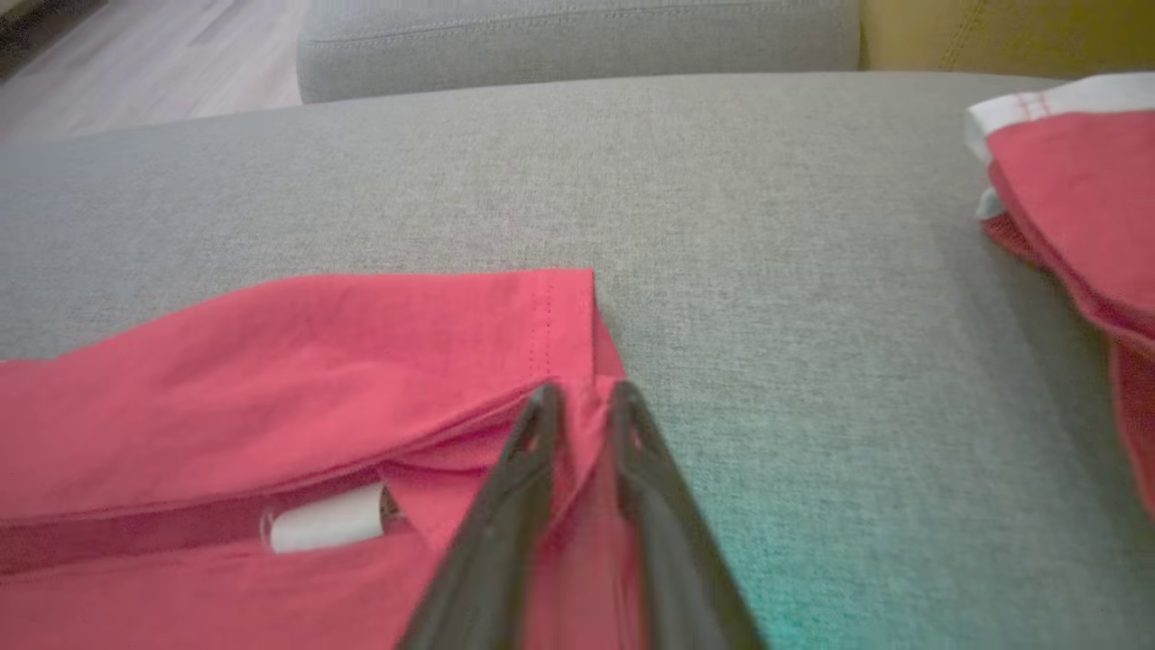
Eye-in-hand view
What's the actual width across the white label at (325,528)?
around 1.2 cm
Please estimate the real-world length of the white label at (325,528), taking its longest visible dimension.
around 3.0 cm
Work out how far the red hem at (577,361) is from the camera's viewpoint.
around 11.6 cm
